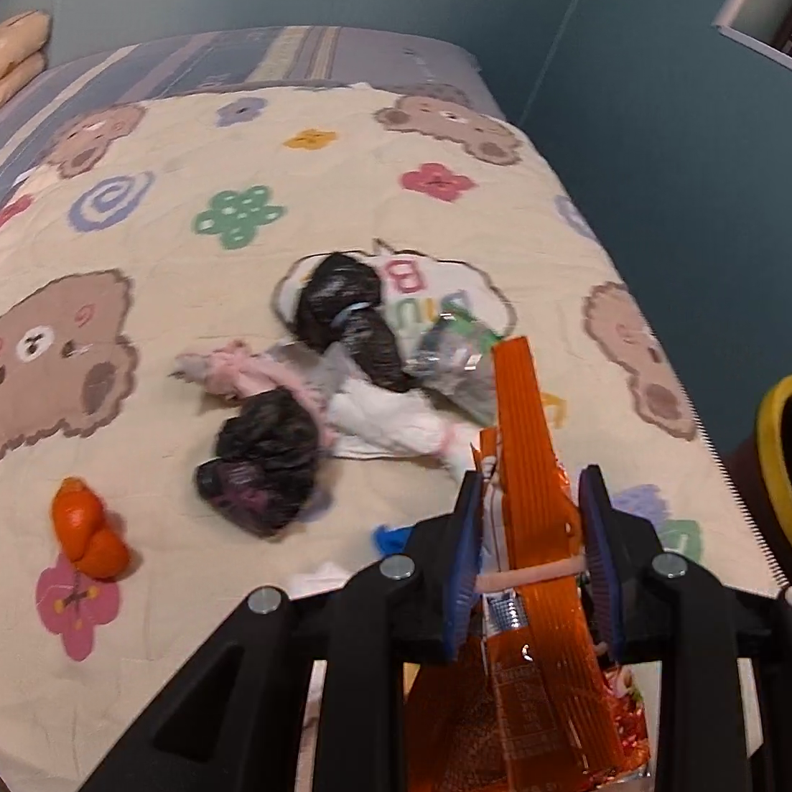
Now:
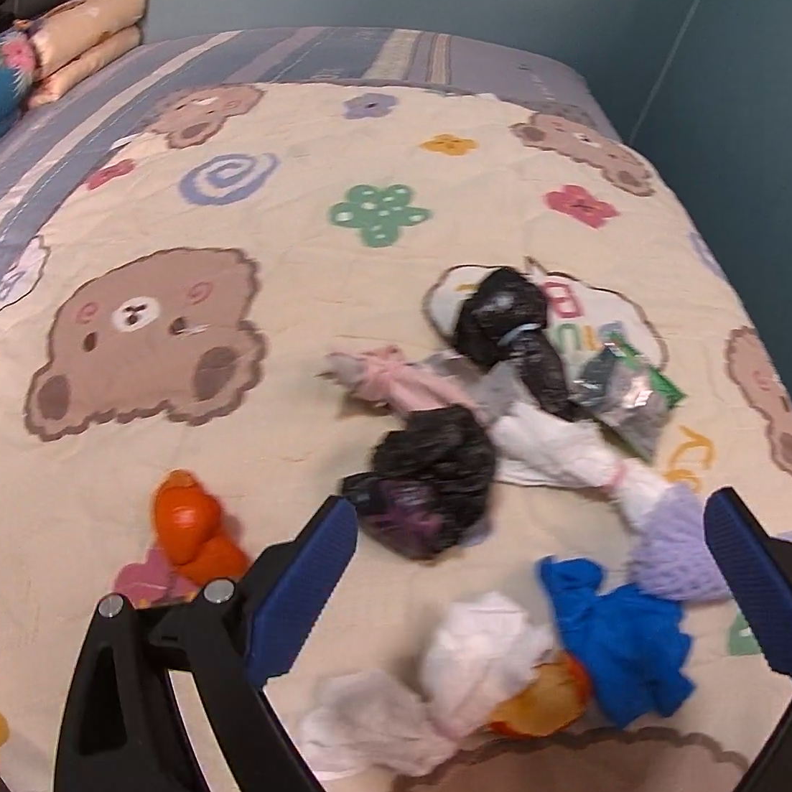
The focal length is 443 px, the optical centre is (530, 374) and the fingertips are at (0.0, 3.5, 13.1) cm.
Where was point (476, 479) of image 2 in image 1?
[296, 454]
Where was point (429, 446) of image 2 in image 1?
[251, 427]
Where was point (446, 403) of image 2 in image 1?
[274, 387]
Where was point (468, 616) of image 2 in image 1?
[305, 586]
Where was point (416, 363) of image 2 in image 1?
[259, 354]
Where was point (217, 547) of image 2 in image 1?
[101, 540]
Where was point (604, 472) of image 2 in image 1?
[432, 439]
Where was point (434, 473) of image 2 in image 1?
[259, 452]
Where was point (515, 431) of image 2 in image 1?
[347, 407]
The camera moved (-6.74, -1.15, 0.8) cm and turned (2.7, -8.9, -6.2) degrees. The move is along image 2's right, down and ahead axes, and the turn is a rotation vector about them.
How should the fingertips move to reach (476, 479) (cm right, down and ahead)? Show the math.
Match in image 1: (296, 454)
Lens distortion: too large to triangulate
Depth by eye ≈ 21.5 cm
Right of the camera = (x - centre x) × depth / focal length = (476 - 530) × 21.5 / 443 = -2.6 cm
Down from the camera = (y - centre y) × depth / focal length = (479 - 374) × 21.5 / 443 = 5.1 cm
From the fingertips = (right, down, depth) - fingertips = (-2.6, 5.1, 21.5) - (0.0, 3.5, 13.1) = (-2.6, 1.6, 8.4) cm
Between the fingers? no
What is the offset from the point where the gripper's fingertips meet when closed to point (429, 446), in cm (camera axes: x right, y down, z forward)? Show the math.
Match in image 1: (251, 427)
Lens distortion: too large to triangulate
Depth by eye ≈ 20.6 cm
Right of the camera = (x - centre x) × depth / focal length = (429 - 530) × 20.6 / 443 = -4.7 cm
Down from the camera = (y - centre y) × depth / focal length = (446 - 374) × 20.6 / 443 = 3.3 cm
From the fingertips = (right, down, depth) - fingertips = (-4.7, 3.3, 20.6) - (0.0, 3.5, 13.1) = (-4.7, -0.2, 7.5) cm
Between the fingers? no
